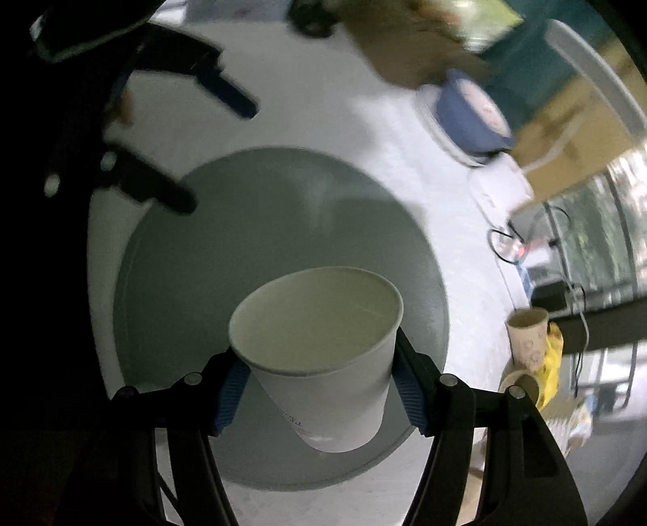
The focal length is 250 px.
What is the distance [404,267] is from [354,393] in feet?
0.601

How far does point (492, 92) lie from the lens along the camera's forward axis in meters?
0.307

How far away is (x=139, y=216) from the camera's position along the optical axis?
0.162 metres

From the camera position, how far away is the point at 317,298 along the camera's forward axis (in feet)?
0.350

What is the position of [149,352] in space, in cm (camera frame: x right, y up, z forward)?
(-12.5, -6.4, 14.3)

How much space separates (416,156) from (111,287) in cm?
36.9

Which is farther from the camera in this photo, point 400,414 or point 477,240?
point 477,240

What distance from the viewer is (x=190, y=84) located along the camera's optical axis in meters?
0.204

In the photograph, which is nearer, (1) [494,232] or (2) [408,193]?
(2) [408,193]

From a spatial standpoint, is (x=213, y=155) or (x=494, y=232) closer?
(x=213, y=155)

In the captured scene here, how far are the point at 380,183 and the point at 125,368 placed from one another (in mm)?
296

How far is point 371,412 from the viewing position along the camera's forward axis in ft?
0.310

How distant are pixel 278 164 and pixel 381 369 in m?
0.198

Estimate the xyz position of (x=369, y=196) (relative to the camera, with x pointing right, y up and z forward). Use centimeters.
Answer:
(5.1, 7.0, 24.5)

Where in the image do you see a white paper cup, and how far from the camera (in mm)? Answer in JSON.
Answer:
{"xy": [324, 356], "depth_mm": 73}

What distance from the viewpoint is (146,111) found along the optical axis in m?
0.179

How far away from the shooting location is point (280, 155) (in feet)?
0.720

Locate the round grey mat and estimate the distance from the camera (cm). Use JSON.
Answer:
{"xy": [202, 243], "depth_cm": 17.7}

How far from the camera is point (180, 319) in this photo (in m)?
0.158
